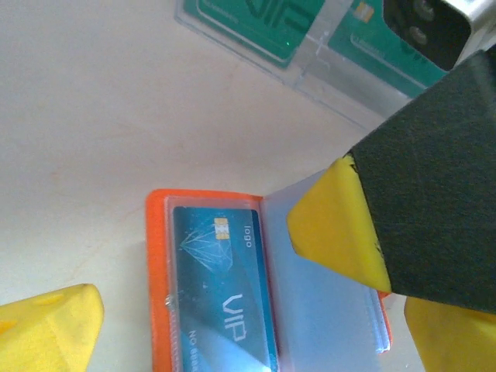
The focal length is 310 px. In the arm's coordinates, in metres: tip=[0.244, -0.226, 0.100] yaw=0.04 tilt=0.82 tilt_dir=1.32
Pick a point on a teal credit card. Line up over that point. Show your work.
Teal credit card: pixel (271, 27)
Where the gripper would land: (218, 296)
Error right in the picture ~ 0.032 m
Error up in the picture ~ 0.172 m
Picture right, in the arm's axes = (cos(yaw), sin(yaw)) = (cos(0.04), sin(0.04)) = (0.999, 0.040)
Picture up, in the arm's axes = (-sin(yaw), cos(yaw)) = (-0.040, 0.999)
Move = error right * picture right + error up * picture up = 0.032 * (0.999, 0.040) + 0.172 * (-0.040, 0.999) = (0.025, 0.173) m
Goal = tip + move = (0.244, -0.226) + (0.025, 0.173) = (0.269, -0.053) m
Length of the move = sqrt(0.025**2 + 0.173**2) = 0.175 m
Lined up before the move (within 0.02 m)? 0.175 >= 0.02, so no
